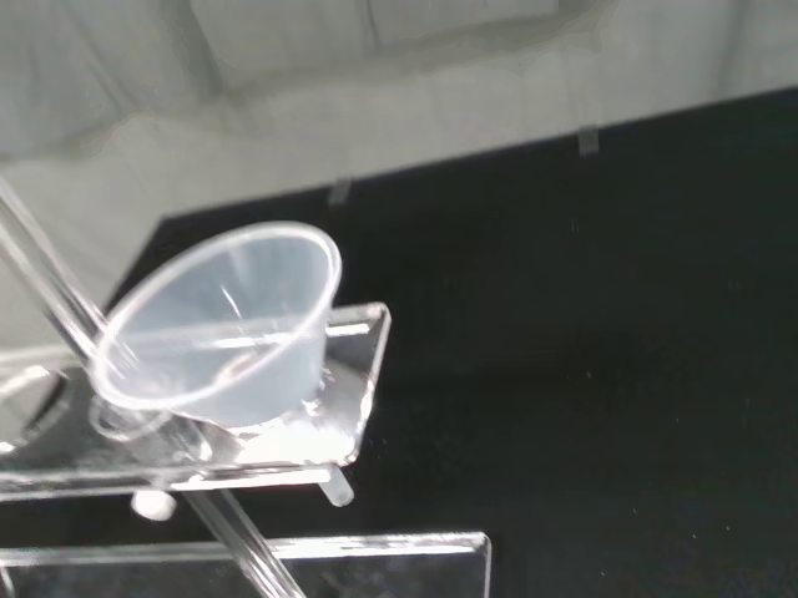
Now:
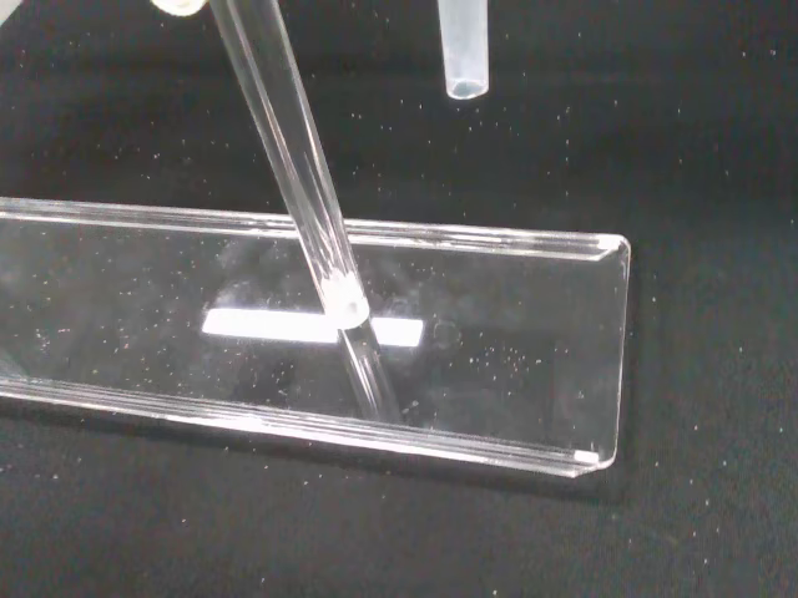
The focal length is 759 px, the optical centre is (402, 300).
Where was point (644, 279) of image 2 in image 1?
[503, 564]
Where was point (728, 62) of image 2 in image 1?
[563, 368]
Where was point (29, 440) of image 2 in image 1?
out of view
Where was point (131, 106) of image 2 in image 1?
hidden
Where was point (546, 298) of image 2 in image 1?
[437, 589]
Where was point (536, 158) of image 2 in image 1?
[432, 466]
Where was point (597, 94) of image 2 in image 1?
[474, 404]
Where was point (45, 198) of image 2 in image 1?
[93, 542]
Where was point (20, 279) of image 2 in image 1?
out of view
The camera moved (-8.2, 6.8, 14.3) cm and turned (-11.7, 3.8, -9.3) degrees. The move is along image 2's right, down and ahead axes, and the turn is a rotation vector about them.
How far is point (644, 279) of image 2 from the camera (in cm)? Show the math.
Same point in image 1: (503, 564)
Lens distortion: small
With the camera's turn undone = (503, 564) rotated by (11.7, -3.8, 9.3) degrees = (419, 407)
Disparity in x = 419 - 644 = -225 px
Pixels from centre = 419 - 402 = 17 px
Depth = (focal length * move right - pixels from centre * move ahead) / disparity = (759 * (-8.2) - 17 * 14.3) / (-225) = (-6223.8 - 243.1) / (-225) = -6466.9 / (-225) = 28.7 cm
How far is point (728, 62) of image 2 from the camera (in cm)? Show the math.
Same point in image 1: (563, 368)
Lens distortion: small
With the camera's turn undone = (563, 368) rotated by (11.7, -3.8, 9.3) degrees = (511, 234)
Disparity in x = 511 - 728 = -217 px
Pixels from centre = 511 - 402 = 109 px
Depth = (focal length * move right - pixels from centre * move ahead) / disparity = (759 * (-8.2) - 109 * 14.3) / (-217) = (-6223.8 - 1558.7) / (-217) = -7782.5 / (-217) = 35.9 cm
